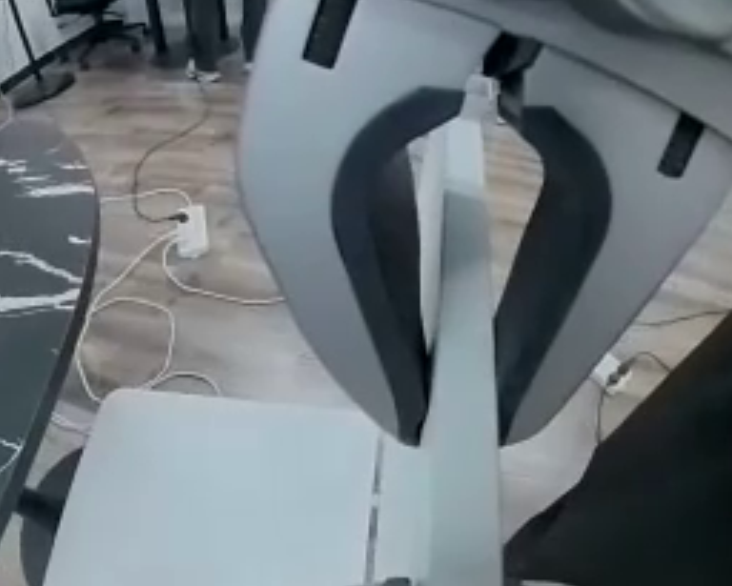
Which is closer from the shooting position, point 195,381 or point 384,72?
point 384,72

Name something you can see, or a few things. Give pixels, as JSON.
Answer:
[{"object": "white seat", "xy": [201, 504]}]

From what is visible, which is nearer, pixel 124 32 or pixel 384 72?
pixel 384 72

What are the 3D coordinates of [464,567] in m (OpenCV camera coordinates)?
(0.018, 0.052, 0.070)

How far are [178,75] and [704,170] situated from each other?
2.84 meters

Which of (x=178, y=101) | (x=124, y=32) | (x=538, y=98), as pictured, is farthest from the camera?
(x=124, y=32)

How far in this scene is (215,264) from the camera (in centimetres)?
134.7

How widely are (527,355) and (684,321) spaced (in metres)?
1.52

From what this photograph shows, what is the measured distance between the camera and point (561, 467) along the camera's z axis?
928 mm

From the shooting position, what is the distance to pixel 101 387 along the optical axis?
1072mm

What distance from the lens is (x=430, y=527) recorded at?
77 mm

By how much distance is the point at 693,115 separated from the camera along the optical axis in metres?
0.08

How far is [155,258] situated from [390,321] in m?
1.43

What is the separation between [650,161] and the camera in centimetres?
8.8

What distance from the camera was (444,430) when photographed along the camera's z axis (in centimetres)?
9.2

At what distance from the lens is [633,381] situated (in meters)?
1.07

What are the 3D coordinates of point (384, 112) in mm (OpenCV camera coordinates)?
(3, -40, 95)

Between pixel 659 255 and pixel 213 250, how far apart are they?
1.42 metres
